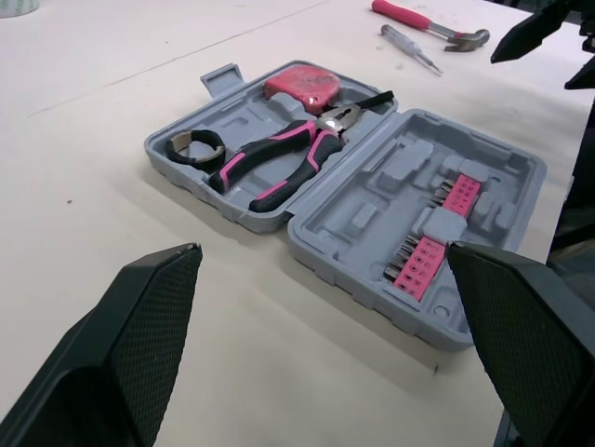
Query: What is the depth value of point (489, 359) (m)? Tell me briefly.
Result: The camera sees point (489, 359) at a depth of 0.081 meters.
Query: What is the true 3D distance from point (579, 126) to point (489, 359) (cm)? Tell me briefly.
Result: The estimated distance from point (489, 359) to point (579, 126) is 39.5 centimeters.
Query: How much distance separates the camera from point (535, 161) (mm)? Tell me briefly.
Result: In camera coordinates, point (535, 161) has a depth of 281 millimeters.
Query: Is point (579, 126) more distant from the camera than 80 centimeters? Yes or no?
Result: No.
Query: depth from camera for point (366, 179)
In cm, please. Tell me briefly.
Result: Seen from the camera, point (366, 179) lies at a depth of 25.8 centimeters.
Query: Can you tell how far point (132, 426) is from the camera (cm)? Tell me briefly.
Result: The camera sees point (132, 426) at a depth of 6.3 centimeters.
